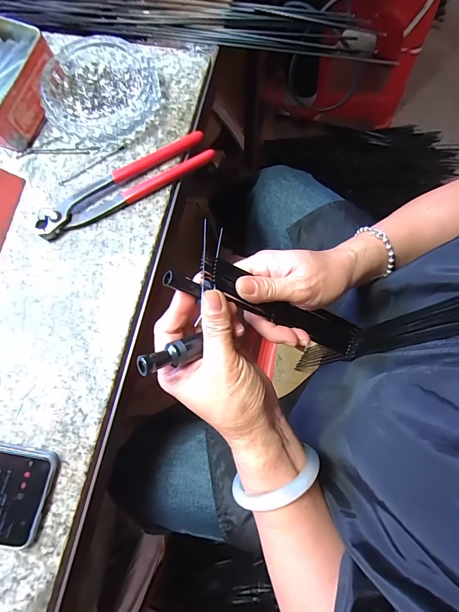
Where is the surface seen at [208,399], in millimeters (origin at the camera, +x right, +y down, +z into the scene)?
(-14, 62, 206)

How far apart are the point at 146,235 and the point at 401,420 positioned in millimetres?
275

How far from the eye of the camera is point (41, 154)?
1.164ft

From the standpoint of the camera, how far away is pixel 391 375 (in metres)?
0.223

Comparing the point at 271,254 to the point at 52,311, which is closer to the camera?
the point at 271,254

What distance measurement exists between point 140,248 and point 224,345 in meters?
0.168

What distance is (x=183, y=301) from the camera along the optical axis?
217 millimetres

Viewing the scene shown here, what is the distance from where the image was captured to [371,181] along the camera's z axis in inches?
44.53

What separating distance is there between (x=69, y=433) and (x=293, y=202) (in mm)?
417

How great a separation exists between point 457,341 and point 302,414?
0.189 meters

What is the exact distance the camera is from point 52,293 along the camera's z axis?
0.317m

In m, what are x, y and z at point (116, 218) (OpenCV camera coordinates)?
(-0.120, -0.092, 0.331)

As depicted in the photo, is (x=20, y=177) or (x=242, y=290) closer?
(x=242, y=290)

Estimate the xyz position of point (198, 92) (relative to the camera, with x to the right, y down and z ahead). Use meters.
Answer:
(-0.036, -0.247, 0.363)

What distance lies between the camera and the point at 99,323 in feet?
1.008

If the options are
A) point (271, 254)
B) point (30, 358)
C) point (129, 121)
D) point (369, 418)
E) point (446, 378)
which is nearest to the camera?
point (446, 378)

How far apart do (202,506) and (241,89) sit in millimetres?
1137

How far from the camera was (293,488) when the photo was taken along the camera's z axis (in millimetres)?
215

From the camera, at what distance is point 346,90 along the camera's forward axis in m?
1.153

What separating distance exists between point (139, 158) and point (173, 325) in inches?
8.90

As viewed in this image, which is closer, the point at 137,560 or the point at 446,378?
the point at 446,378

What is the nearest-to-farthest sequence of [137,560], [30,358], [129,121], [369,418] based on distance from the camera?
[369,418] → [30,358] → [129,121] → [137,560]

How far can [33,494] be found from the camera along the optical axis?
267 mm
